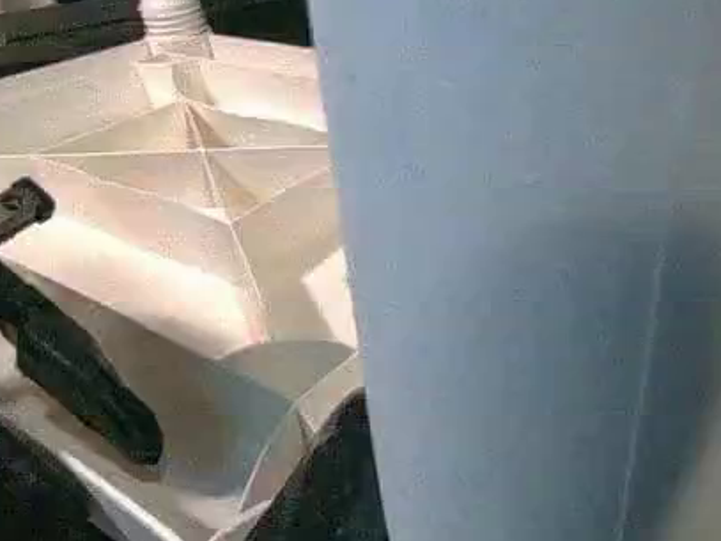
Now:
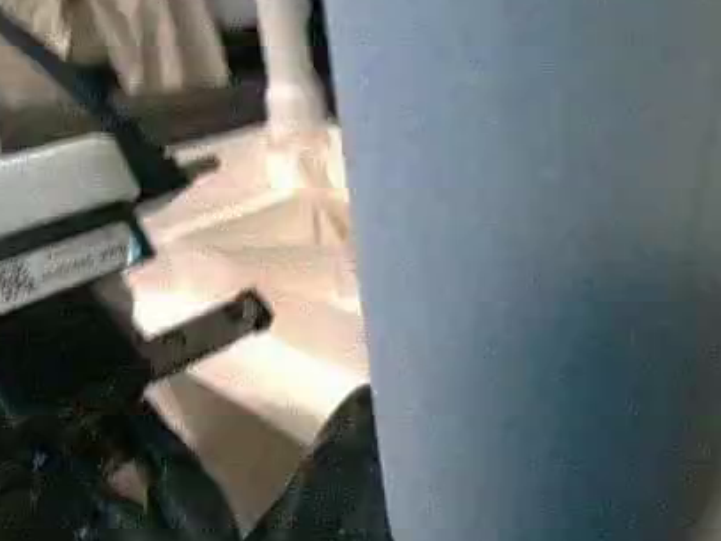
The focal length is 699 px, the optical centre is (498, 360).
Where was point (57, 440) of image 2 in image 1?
out of view
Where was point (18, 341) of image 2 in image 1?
out of view
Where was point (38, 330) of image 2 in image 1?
out of view
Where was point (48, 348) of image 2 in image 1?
out of view
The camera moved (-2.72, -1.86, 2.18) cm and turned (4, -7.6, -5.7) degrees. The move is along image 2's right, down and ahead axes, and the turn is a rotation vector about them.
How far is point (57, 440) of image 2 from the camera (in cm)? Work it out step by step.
Match in image 1: out of view, so can't triangulate
Estimated depth ~ 19.7 cm
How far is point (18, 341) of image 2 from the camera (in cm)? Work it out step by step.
Match in image 1: out of view, so can't triangulate
Estimated depth ~ 18.5 cm
